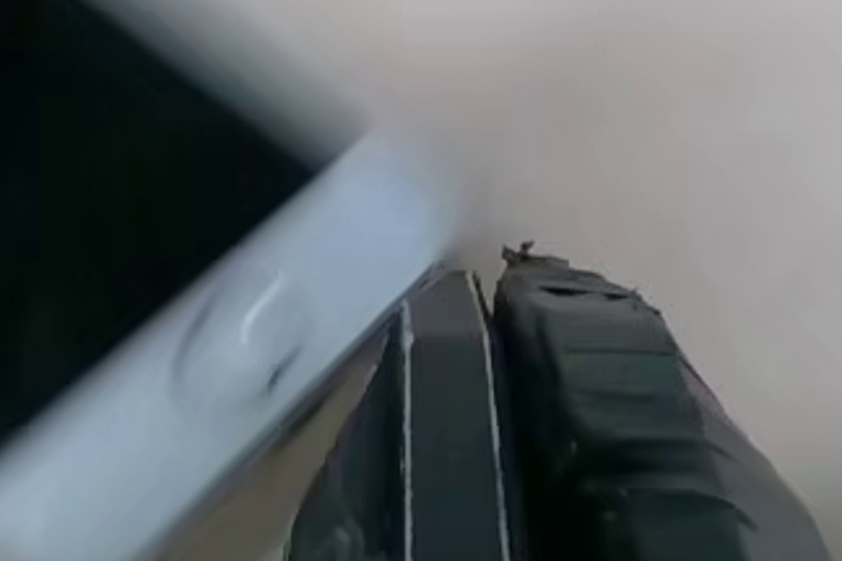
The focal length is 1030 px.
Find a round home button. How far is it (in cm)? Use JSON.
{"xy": [250, 333], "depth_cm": 10.4}
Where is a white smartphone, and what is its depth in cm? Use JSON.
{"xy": [175, 294], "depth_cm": 10.6}
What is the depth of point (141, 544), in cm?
9.5
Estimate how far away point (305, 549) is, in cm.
6.2
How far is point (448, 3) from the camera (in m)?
0.136
